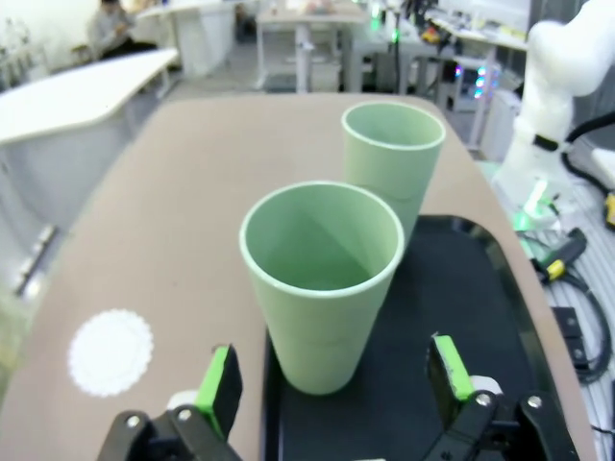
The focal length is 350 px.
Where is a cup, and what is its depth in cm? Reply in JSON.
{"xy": [398, 163], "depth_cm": 25.9}
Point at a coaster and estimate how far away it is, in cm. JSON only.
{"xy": [111, 346], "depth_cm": 30.3}
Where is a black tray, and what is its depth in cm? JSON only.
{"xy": [454, 288], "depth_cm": 34.9}
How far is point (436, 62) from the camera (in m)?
1.96
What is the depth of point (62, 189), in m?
1.29
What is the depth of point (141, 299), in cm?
34.6
